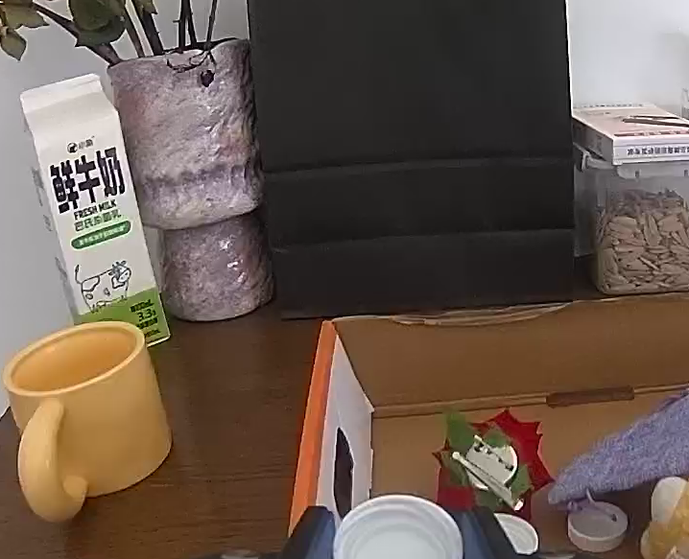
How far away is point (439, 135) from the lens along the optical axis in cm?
57.2

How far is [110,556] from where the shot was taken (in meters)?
0.359

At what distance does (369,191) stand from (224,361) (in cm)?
18.4

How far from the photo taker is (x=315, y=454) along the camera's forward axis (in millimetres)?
306

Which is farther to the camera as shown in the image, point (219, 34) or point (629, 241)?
point (219, 34)

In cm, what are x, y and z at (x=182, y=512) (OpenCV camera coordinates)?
(-9.5, 13.2, 39.1)

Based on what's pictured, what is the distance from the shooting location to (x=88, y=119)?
0.544 meters

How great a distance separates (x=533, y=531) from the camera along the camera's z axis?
31.5 cm

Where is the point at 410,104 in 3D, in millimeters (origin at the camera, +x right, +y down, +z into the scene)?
(51, -142, 567)

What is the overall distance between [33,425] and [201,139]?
29.3 centimetres

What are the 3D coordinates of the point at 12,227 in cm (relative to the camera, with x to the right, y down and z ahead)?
(-37.5, -6.5, 75.0)

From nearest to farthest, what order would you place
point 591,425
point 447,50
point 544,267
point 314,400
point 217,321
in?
point 314,400 < point 591,425 < point 447,50 < point 544,267 < point 217,321

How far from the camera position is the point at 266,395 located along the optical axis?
509 millimetres

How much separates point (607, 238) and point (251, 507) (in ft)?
1.229

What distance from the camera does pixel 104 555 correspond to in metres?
0.360

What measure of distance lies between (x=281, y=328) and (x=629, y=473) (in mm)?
369

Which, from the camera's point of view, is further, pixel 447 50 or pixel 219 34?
pixel 219 34

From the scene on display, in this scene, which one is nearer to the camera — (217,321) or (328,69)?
(328,69)

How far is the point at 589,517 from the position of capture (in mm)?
318

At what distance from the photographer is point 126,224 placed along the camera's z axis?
576 mm

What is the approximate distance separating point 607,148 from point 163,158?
35.5 centimetres

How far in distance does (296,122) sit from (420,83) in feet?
0.345

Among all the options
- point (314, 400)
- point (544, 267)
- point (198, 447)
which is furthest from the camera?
point (544, 267)
